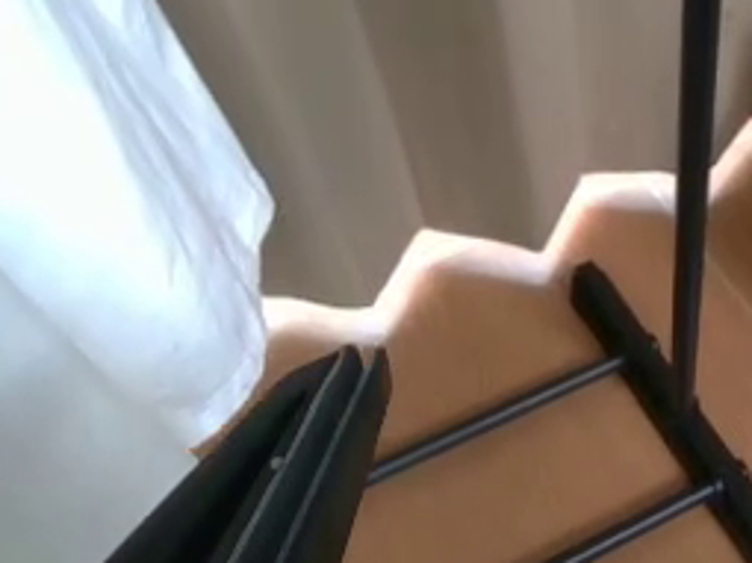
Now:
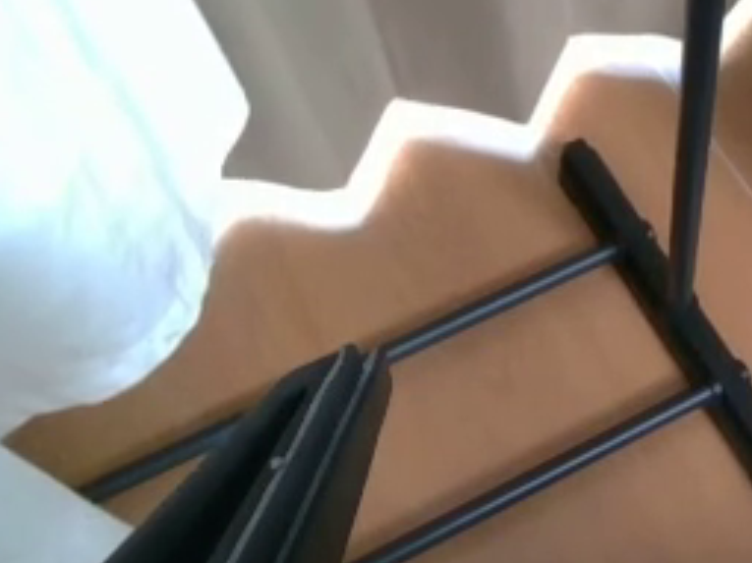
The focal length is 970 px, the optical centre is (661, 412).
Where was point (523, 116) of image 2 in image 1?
[539, 245]
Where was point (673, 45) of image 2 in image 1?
[672, 176]
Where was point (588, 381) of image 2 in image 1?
[597, 481]
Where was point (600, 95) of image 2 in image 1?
[609, 225]
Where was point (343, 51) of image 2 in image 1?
[376, 186]
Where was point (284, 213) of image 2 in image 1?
[317, 332]
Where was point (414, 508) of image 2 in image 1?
out of view
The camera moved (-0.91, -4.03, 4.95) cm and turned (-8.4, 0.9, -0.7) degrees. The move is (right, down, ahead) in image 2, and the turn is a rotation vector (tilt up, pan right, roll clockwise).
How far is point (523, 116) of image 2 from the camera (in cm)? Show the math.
In image 1: (539, 245)
Lens distortion: small
With the camera's turn undone = (539, 245) rotated by (8.4, -0.9, 0.7) degrees = (522, 91)
Shift in y = 91 - 116 = -25 px
Pixels from centre = 91 - 412 = -321 px
Depth = (focal length × move down - pixels from centre × move ahead) / shift = (970 × (-4.03) - (-321) × 4.95) / (-25) = (-3909.1 - (-1588.95)) / (-25) = -2320.15 / (-25) = 92.8 cm
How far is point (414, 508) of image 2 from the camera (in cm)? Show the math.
In image 1: out of view, so can't triangulate
Estimated depth ≈ 79.0 cm
